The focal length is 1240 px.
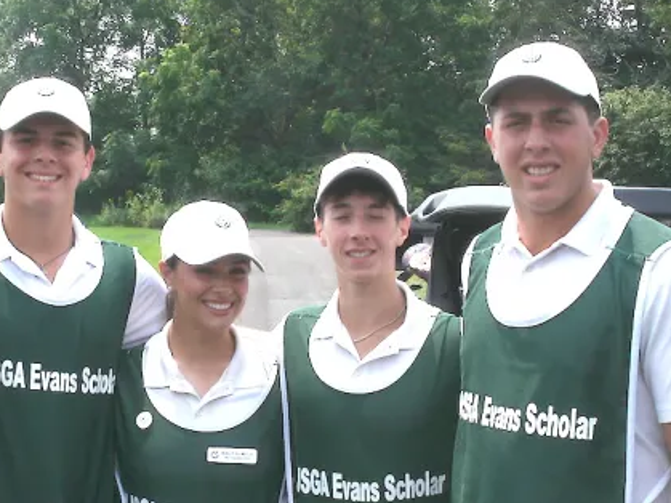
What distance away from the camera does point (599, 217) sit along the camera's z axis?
2.75m

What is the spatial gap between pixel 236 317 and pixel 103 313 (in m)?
0.37

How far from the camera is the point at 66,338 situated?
3.28m

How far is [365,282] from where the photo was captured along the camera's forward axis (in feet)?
10.6

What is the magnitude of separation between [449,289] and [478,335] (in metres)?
2.56

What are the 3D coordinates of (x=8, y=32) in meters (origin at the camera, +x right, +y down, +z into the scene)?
(-14.09, -9.43, 52.64)

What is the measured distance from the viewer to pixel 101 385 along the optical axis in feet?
10.8

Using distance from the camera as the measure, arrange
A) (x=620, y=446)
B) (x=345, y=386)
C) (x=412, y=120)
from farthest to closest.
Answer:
(x=412, y=120) → (x=345, y=386) → (x=620, y=446)

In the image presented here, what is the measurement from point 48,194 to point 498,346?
137cm

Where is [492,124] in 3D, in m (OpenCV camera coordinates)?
(0.37, -0.30, 2.92)

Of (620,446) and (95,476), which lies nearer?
(620,446)

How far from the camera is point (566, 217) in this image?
280 centimetres

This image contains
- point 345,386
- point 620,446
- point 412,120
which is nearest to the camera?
point 620,446

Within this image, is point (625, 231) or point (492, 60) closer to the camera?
point (625, 231)

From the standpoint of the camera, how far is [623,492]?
2.62 metres

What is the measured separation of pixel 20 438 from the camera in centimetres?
324

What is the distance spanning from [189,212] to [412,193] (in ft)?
98.6

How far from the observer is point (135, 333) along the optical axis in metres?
3.48

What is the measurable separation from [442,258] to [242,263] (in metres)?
2.15

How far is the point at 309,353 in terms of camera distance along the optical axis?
126 inches

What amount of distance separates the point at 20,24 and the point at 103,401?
51629mm

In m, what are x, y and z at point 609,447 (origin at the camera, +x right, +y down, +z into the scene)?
(0.57, 0.41, 2.62)

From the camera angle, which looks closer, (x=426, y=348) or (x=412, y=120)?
(x=426, y=348)
